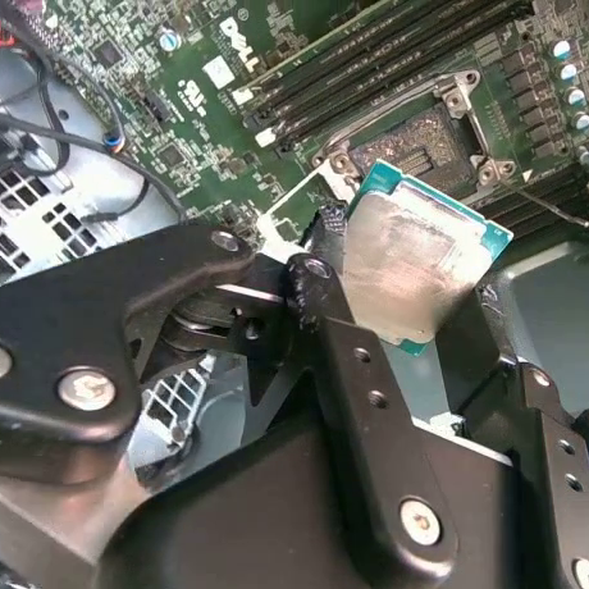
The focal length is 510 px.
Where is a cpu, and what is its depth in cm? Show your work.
Position in the image: (415, 263)
Endpoints: (346, 228), (464, 295)
Span in pixels = √((464 − 346)² + (295 − 228)²) = 136 px
True span ≈ 4.0 cm
Distance from the camera = focal length × true span / span in pixels = 510 × 4.0 / 136 = 15.0 cm
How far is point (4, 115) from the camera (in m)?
0.26
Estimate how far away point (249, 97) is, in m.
0.26
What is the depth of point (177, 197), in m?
0.30
